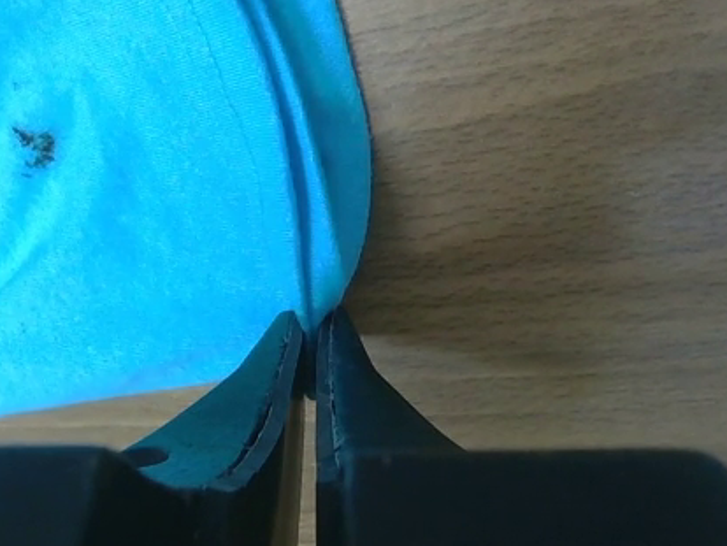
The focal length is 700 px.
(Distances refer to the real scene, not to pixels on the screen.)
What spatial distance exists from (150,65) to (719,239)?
0.375ft

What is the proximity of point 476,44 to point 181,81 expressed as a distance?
0.059 m

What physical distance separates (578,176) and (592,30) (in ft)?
0.086

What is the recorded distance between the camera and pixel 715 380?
0.139 m

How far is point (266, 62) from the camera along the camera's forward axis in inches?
5.20

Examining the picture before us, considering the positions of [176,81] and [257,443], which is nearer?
[257,443]

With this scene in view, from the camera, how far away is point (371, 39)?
0.418 ft

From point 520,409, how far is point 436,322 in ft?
0.090

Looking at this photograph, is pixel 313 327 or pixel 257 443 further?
pixel 313 327

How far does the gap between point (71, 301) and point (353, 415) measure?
106mm

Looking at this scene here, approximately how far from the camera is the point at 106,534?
0.034 meters

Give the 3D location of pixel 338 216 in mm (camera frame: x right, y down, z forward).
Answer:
(-5, -12, 142)

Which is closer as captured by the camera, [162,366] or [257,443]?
[257,443]

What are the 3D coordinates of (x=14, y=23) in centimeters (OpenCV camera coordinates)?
(-7.4, -5.3, 14.1)

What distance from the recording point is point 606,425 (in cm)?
15.1

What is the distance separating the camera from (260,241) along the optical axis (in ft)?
0.488

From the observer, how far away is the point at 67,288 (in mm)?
167

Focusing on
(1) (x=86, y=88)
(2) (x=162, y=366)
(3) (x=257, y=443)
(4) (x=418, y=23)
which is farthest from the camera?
(2) (x=162, y=366)

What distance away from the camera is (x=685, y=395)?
0.468 feet

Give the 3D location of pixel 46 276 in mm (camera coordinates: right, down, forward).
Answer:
(-77, 1, 167)

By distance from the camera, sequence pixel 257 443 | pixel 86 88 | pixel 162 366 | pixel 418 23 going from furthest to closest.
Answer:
pixel 162 366 → pixel 86 88 → pixel 418 23 → pixel 257 443

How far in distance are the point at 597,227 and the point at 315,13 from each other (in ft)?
0.218

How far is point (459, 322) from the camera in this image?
14.9 centimetres
